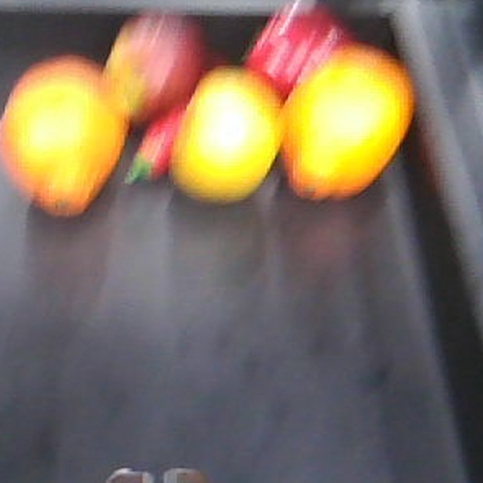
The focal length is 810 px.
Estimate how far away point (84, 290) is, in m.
0.585
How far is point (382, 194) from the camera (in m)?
0.646
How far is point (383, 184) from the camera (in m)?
0.652
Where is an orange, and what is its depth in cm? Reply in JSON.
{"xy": [64, 126], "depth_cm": 58.0}
